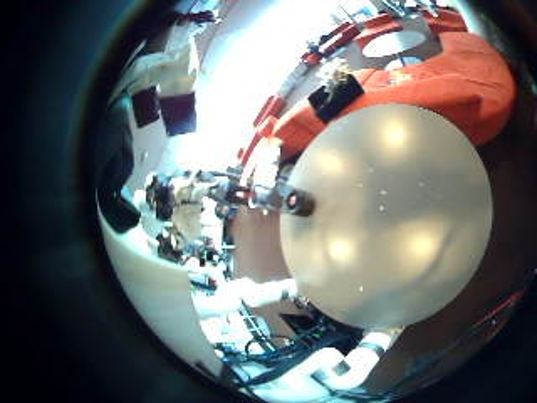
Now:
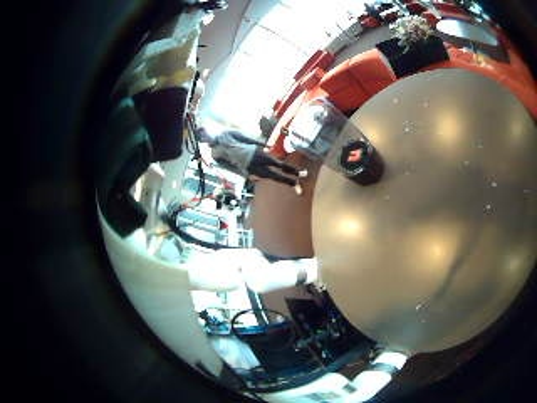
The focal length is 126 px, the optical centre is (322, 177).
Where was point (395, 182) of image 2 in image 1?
[323, 209]
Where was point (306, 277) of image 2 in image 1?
[288, 292]
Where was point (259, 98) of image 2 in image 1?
[222, 148]
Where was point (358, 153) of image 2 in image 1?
[294, 198]
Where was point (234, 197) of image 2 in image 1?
[215, 252]
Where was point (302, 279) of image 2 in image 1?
[286, 293]
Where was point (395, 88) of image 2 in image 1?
[318, 140]
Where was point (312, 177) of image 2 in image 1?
hidden
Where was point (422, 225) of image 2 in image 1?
[343, 231]
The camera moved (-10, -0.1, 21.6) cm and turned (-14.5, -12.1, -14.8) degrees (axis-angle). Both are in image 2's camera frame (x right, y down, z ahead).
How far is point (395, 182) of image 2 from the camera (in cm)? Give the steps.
Same point in image 1: (323, 209)
Lens distortion: too large to triangulate
Depth ≈ 31.2 cm
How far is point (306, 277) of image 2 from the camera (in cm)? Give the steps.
Same point in image 1: (288, 292)
Lens distortion: too large to triangulate
Depth ≈ 36.4 cm
